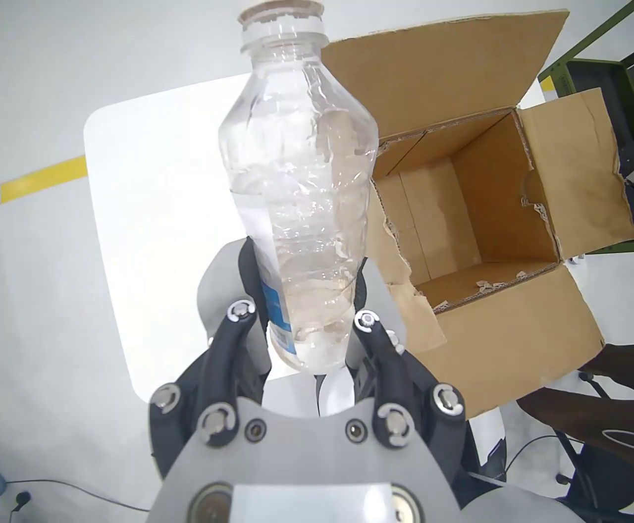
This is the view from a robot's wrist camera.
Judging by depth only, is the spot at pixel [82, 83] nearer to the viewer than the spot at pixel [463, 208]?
no
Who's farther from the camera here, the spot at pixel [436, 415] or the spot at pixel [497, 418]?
spot at pixel [497, 418]
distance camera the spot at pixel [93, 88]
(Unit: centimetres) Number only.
100.4
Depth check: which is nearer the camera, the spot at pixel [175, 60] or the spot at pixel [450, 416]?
spot at pixel [450, 416]
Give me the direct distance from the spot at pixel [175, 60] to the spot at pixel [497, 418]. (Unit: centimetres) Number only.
197.9
